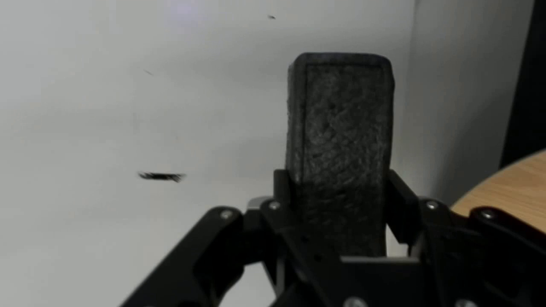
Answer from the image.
(1) Is the spot at (309, 137) at a shallower depth than the spot at (303, 244)? (Y/N)
Solution: N
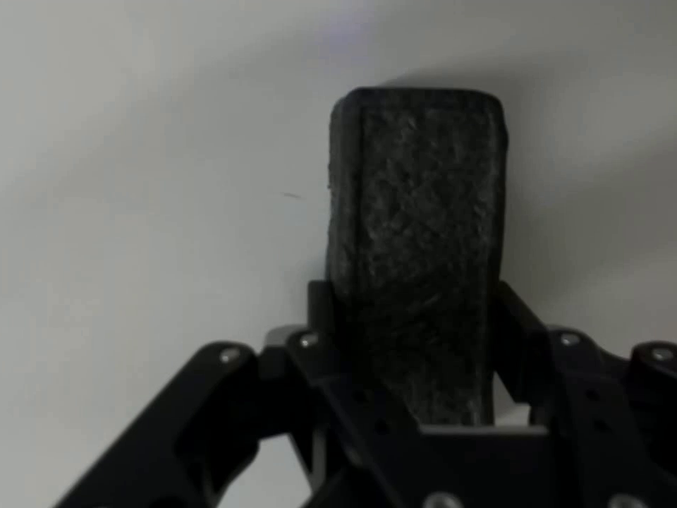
(2) Is the spot at (552, 355) at a shallower depth than the spot at (146, 210)? (Y/N)
Solution: Y
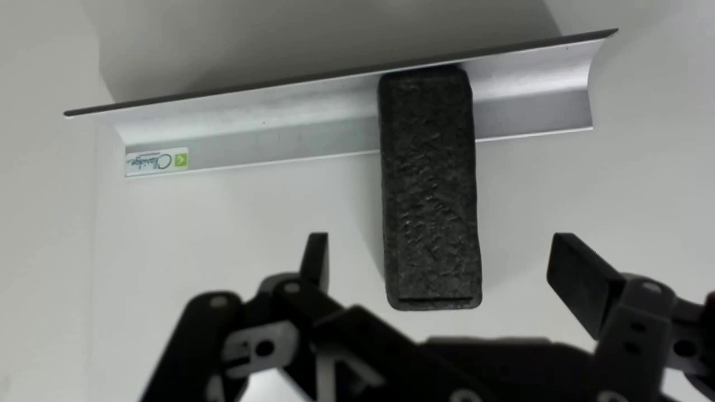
(3) Is the spot at (470, 224) at a shallower depth than the spot at (91, 204)? (Y/N)
Solution: Y
